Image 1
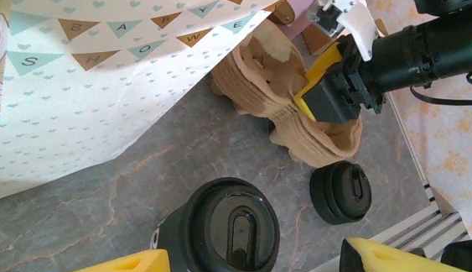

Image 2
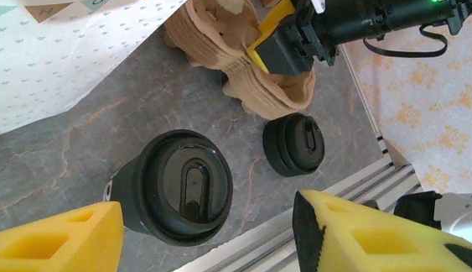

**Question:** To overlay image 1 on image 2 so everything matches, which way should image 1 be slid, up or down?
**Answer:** Up

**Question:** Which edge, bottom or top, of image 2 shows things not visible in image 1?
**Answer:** Bottom

